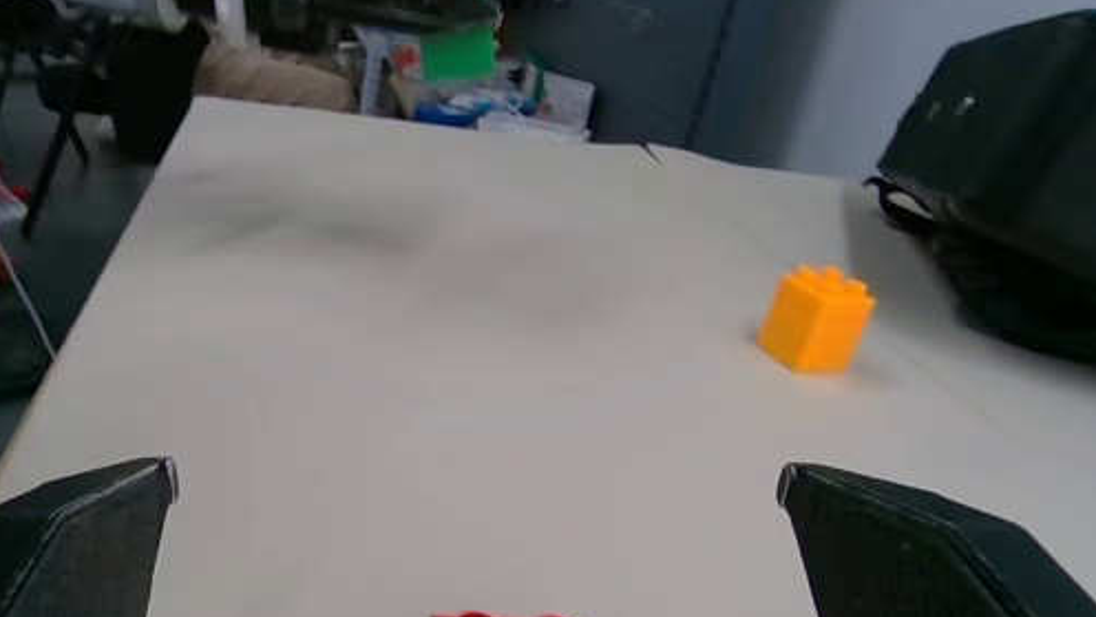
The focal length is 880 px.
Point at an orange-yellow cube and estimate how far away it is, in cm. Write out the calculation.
Location: (818, 317)
Edge pixels: (795, 370), (838, 271)
Span in the image = √((838 - 795)² + (370 - 271)²) = 108 px
True span ≈ 5.2 cm
Distance = focal length · true span / span in the image = 880 · 5.2 / 108 = 42.4 cm
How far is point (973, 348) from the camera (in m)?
0.48
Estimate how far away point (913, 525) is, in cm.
7.7
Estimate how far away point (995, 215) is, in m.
0.45
